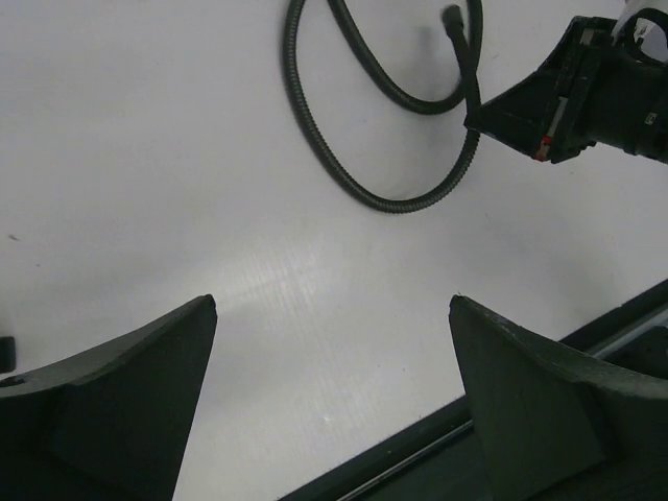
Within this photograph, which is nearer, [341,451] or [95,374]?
[95,374]

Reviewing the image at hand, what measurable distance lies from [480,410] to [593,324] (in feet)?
1.564

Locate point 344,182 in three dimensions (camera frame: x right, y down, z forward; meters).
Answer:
(0.008, -0.071, 0.388)

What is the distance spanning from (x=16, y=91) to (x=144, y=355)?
12.74 inches

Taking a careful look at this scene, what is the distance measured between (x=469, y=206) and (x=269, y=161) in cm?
22.3

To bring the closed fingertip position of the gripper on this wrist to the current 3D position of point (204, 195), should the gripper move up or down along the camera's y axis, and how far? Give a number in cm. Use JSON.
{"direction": "up", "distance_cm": 6.9}

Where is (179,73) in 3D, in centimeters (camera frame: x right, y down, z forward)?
(-13.6, -15.8, 35.0)

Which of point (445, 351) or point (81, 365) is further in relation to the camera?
point (445, 351)

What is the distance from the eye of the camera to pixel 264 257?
14.26 inches

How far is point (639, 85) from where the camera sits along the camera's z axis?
266 millimetres

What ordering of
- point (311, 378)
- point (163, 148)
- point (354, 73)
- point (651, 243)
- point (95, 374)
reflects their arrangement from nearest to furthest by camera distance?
point (95, 374) < point (163, 148) < point (311, 378) < point (354, 73) < point (651, 243)

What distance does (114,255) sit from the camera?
31.9cm

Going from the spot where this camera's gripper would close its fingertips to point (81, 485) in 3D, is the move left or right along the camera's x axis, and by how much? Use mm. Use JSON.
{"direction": "left", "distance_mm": 45}

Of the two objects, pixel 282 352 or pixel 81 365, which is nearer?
pixel 81 365

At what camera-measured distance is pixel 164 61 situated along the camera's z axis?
34.6 centimetres

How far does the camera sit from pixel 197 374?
131 millimetres

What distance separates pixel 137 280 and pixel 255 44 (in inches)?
9.33

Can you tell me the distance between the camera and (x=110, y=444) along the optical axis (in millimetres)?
81

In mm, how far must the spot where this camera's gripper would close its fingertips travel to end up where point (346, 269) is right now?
241

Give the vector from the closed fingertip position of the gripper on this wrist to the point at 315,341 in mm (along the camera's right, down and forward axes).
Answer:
(-17, 60, 222)

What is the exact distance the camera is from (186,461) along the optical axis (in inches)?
12.77

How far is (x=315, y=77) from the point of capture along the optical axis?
1.302ft

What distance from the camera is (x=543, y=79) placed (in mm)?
307

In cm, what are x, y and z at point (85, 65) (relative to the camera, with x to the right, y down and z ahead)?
(-20.1, -15.3, 32.4)

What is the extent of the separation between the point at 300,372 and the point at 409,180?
8.68 inches

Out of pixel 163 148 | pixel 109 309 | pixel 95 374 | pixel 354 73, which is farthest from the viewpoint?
pixel 354 73

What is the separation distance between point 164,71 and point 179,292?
0.617ft
